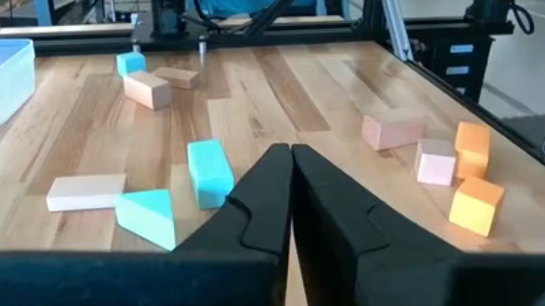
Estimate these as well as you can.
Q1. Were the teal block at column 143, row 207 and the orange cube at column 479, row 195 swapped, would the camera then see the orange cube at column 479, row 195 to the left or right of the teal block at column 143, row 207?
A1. left

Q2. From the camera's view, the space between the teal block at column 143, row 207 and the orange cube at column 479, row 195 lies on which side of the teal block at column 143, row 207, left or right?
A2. right

